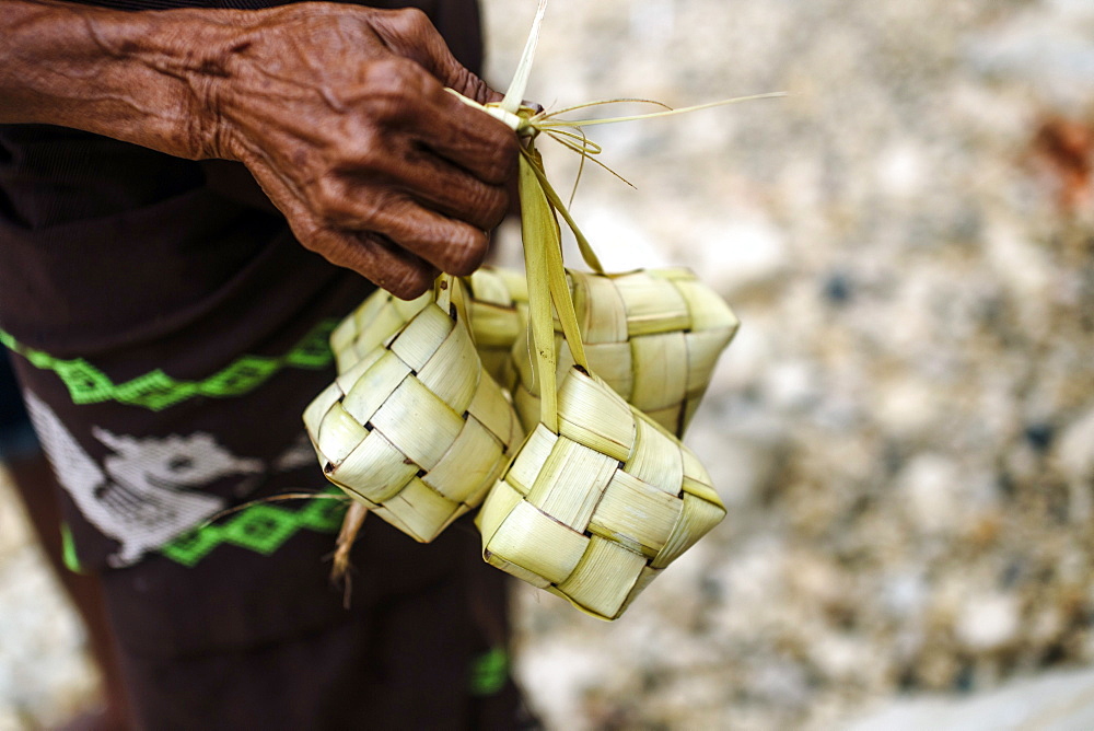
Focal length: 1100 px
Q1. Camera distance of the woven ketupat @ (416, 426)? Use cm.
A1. roughly 39.7 centimeters

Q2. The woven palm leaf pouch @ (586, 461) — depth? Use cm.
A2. roughly 39.7 centimeters

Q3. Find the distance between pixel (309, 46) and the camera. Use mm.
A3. roughly 347 millimeters

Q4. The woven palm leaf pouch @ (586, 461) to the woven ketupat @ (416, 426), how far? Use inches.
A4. roughly 2.5 inches

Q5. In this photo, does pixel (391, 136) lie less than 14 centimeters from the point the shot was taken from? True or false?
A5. false

